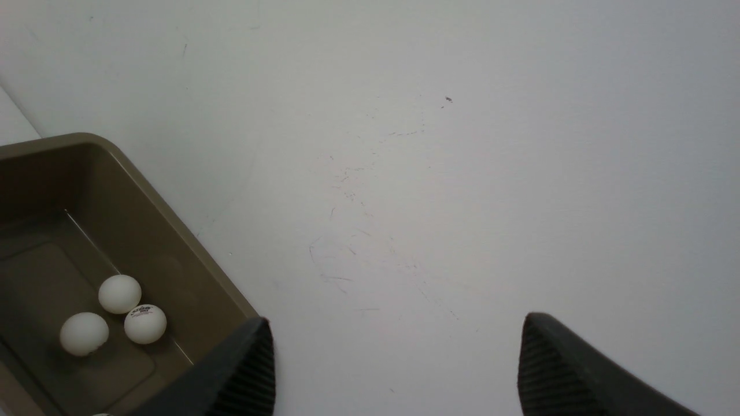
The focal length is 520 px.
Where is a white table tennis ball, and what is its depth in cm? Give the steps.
Location: (83, 334)
Opposite edges: (72, 316), (94, 350)
Size in pixels = √((94 - 72)² + (350 - 316)²) = 40 px
Actual size ≈ 3.8 cm
Distance = focal length · actual size / size in pixels = 520 · 3.8 / 40 = 49.4 cm
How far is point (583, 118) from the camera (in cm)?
39.0
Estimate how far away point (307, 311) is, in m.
0.544
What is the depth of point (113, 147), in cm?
55.3
